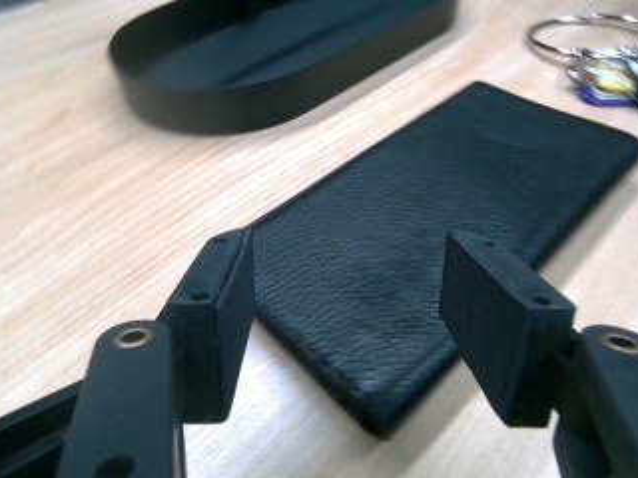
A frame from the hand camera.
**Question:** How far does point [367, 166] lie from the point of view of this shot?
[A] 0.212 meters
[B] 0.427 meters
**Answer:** [A]

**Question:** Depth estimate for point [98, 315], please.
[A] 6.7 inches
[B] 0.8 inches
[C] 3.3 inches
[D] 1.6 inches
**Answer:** [A]

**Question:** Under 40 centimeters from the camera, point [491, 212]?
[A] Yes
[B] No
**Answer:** [A]

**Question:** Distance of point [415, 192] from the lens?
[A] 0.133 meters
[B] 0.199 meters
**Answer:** [B]

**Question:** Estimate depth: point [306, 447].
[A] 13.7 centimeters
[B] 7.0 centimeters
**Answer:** [A]

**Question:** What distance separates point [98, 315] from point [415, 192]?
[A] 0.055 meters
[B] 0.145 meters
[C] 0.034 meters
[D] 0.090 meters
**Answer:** [B]

